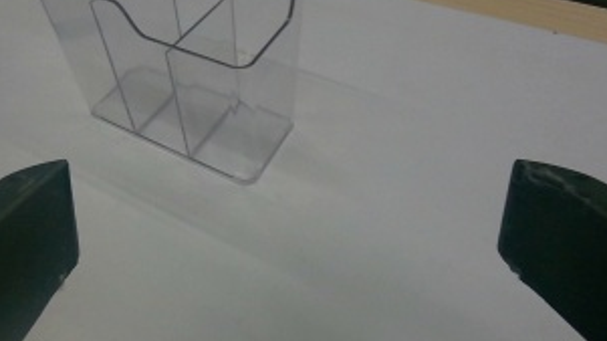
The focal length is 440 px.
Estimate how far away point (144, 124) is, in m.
0.258
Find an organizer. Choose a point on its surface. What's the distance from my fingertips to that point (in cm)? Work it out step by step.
Where the fingertips would meet: at (279, 172), depth ≈ 11.2 cm
Organizer: at (172, 13), depth ≈ 25.2 cm
Forward = object depth - fingertip depth = 25.2 - 11.2 = 14.0 cm
Right of the fingertips ≈ -5.1 cm
Down from the fingertips ≈ -8.3 cm
Straight-line distance = √(forward² + right² + down²) = √(14.0² + (-5.1)² + (-8.3)²) = 17.1 cm
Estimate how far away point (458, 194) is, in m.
0.241
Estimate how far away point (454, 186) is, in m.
0.244
